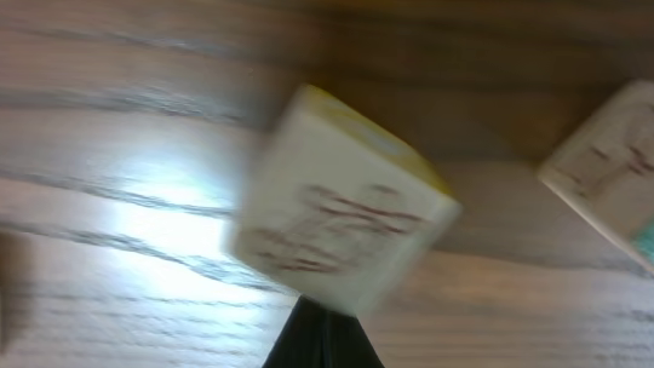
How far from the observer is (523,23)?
84 mm

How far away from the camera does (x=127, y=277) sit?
10.6 cm

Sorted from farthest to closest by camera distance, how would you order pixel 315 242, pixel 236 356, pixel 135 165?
pixel 236 356 > pixel 135 165 > pixel 315 242

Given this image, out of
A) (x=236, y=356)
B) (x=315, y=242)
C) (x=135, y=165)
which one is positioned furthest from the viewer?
(x=236, y=356)

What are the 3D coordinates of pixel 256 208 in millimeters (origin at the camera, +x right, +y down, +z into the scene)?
(-13, 4, 70)

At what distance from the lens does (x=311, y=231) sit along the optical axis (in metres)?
0.071

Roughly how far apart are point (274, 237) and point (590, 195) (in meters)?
0.066

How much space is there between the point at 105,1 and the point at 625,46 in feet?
0.365

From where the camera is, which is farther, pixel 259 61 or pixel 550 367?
pixel 550 367

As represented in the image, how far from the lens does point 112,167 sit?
0.305 feet

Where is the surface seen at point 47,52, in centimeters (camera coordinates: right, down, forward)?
(-6.0, -2.8, 8.2)

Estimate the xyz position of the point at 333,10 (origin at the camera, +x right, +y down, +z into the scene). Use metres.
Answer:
(0.001, -0.036, 0.081)

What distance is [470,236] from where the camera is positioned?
10.5 centimetres

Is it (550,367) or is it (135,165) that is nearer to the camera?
(135,165)

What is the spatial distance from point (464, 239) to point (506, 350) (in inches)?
1.73

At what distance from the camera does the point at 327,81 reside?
87 millimetres

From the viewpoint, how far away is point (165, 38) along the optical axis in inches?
3.22

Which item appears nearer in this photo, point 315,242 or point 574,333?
point 315,242

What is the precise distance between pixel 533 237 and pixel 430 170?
3.9cm

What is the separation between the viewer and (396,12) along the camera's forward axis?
8.2 cm

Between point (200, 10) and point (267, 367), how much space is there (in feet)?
0.228

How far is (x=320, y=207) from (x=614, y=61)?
7.4cm

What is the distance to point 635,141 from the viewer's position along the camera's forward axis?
81mm
